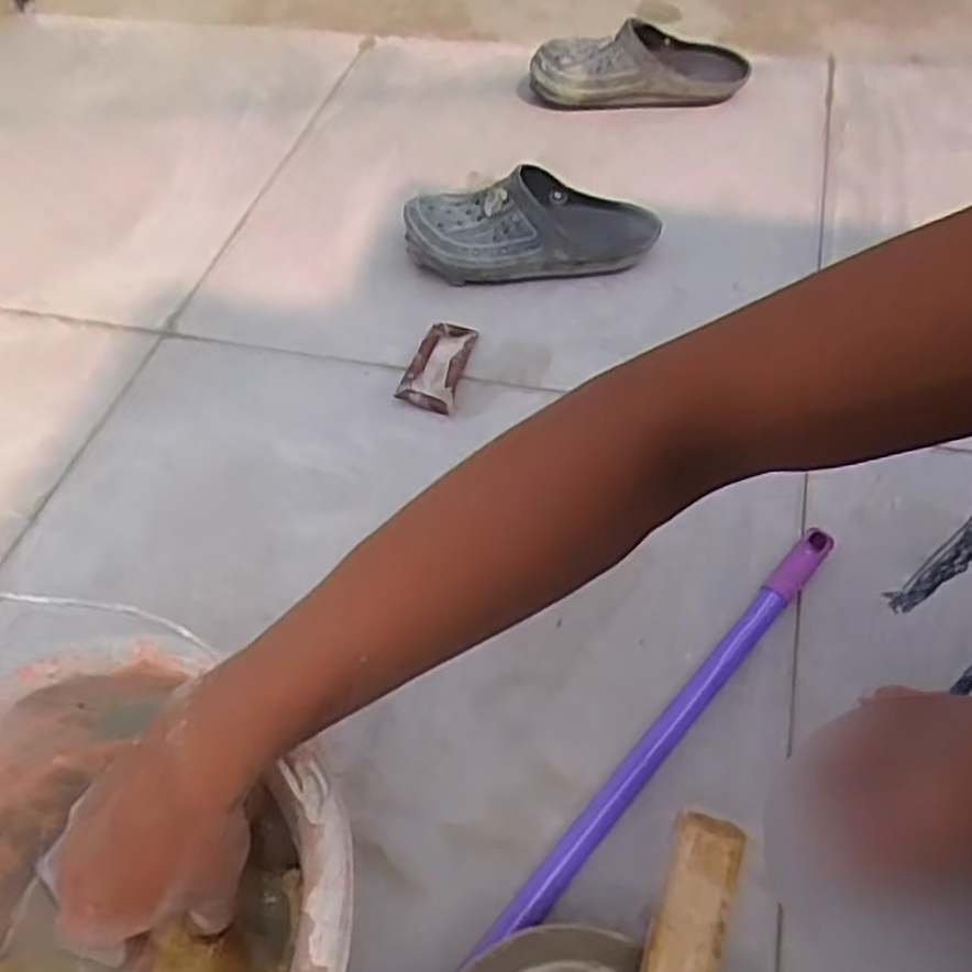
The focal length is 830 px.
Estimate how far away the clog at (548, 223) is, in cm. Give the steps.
Edge pixels: (404, 240), (658, 218)
Physical size ≈ 25.0 cm
Size in the image = √((658 − 404)² + (240 − 218)²) = 255 px
Distance from the camera = focal length × physical size ÷ size in the image = 830 × 25.0 ÷ 255 = 81.4 cm
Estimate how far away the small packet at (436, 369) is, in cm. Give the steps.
Edge pixels: (451, 324), (420, 408)
Physical size ≈ 8.0 cm
Size in the image = √((451 − 420)² + (408 − 324)²) = 90 px
Distance from the camera = focal length × physical size ÷ size in the image = 830 × 8.0 ÷ 90 = 73.8 cm
